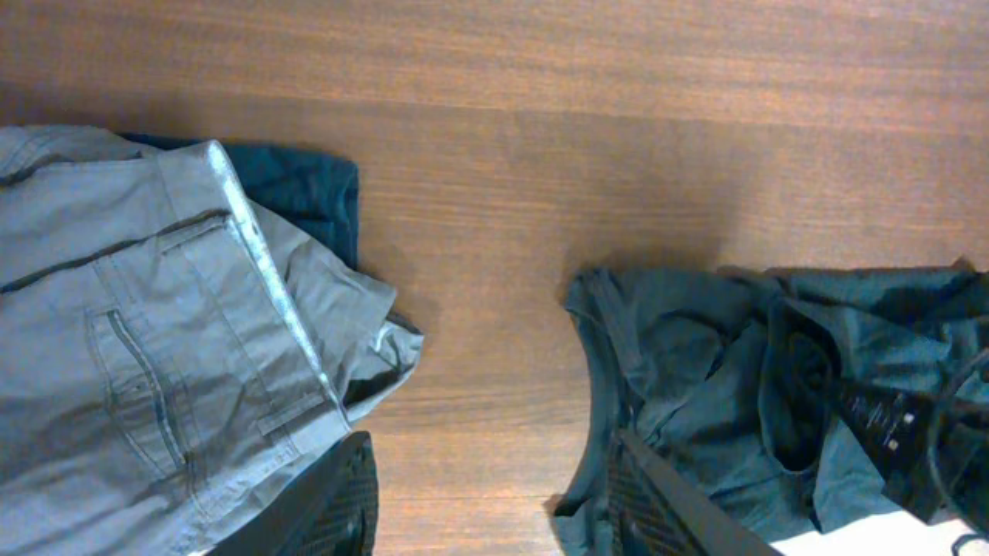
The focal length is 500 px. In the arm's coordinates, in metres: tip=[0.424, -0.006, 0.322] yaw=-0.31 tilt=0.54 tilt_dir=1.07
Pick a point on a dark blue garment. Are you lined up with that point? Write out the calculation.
Dark blue garment: at (300, 183)
Where the gripper would land: (448, 346)
Gap right in the image ~ -0.121 m
Gap up in the image ~ 0.130 m
Image right, in the arm's axes = (cos(yaw), sin(yaw)) = (cos(-0.31), sin(-0.31)) = (0.952, -0.305)
Image up, in the arm's axes = (-sin(yaw), cos(yaw)) = (0.305, 0.952)
Move = gap right * image right + gap up * image up = -0.121 * (0.952, -0.305) + 0.130 * (0.305, 0.952) = (-0.076, 0.161) m
Target = tip + move = (0.424, -0.006) + (-0.076, 0.161) = (0.348, 0.155) m
Distance to move = sqrt((-0.076)**2 + 0.161**2) = 0.178 m
Lined up (within 0.02 m)? 0.178 >= 0.02, so no
